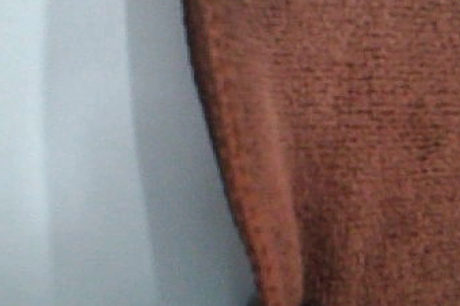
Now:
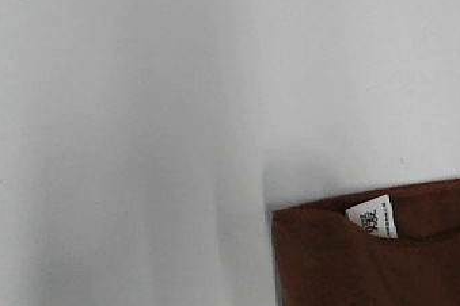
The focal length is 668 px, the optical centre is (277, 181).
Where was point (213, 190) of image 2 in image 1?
out of view
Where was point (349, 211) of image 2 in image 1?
out of view
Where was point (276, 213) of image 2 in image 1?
out of view
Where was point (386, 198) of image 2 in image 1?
out of view
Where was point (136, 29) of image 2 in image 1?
out of view
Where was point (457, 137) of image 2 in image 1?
out of view
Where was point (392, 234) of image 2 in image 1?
out of view
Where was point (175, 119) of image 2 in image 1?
out of view
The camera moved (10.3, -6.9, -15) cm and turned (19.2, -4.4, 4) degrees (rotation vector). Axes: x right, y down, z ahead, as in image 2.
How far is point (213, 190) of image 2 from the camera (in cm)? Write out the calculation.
Same point in image 1: out of view, so can't triangulate
Estimated depth ≈ 29.6 cm
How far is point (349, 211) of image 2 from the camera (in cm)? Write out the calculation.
Same point in image 1: out of view, so can't triangulate
Estimated depth ≈ 30.4 cm
